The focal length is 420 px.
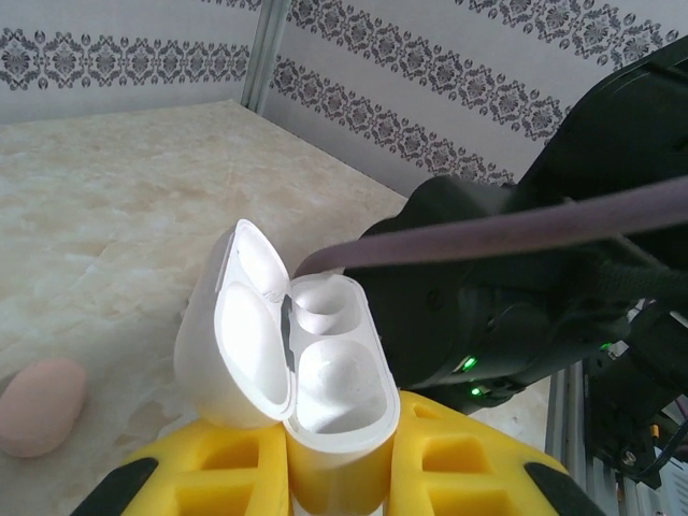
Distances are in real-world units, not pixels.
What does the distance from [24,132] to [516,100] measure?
2.331 feet

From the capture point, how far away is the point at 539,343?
0.491ft

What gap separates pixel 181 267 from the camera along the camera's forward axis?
42.2 cm

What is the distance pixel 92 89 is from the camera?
0.602m

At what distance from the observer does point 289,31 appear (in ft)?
2.720

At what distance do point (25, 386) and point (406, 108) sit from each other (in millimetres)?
711

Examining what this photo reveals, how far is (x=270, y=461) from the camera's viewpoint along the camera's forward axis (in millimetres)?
63

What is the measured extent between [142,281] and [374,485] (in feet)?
1.204

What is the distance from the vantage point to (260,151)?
0.709m

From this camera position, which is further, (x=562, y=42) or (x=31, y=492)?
(x=562, y=42)

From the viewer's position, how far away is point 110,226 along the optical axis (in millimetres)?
432

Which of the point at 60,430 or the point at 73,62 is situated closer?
the point at 60,430

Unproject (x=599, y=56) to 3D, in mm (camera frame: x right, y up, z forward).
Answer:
(389, 304, 620)

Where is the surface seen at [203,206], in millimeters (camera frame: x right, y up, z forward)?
(-164, 67, 520)

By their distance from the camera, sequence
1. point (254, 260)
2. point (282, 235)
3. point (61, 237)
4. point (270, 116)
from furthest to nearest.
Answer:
point (270, 116), point (282, 235), point (61, 237), point (254, 260)

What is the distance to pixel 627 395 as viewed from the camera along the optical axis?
45.0 centimetres

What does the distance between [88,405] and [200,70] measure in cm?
65.4
